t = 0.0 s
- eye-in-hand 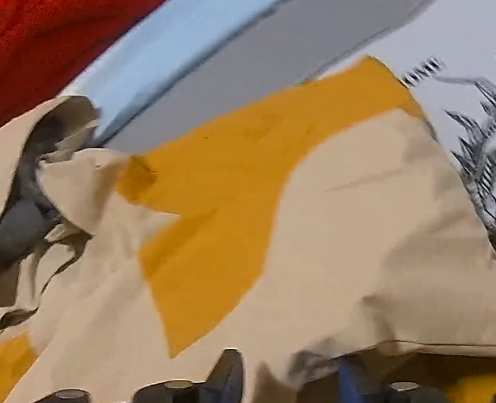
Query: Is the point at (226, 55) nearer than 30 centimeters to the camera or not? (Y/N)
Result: N
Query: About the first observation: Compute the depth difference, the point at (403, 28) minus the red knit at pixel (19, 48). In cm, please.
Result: approximately -19.9 centimeters
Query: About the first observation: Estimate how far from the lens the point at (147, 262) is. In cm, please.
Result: approximately 32.3 centimeters
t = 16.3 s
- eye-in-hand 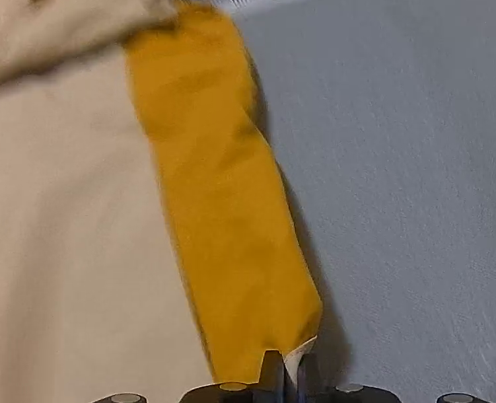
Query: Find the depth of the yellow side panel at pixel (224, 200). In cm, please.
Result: approximately 24.9 centimeters
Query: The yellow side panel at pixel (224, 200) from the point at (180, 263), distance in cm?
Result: approximately 3.9 centimeters
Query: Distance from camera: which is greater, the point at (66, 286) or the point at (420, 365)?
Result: the point at (66, 286)
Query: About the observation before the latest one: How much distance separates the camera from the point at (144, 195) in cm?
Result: approximately 39.0 centimeters
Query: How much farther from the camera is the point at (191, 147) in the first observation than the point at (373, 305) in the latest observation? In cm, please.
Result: 20.5 centimeters
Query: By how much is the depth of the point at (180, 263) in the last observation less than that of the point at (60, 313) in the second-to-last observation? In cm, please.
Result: 13.9 centimeters
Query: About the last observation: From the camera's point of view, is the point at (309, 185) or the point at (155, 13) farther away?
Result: the point at (155, 13)
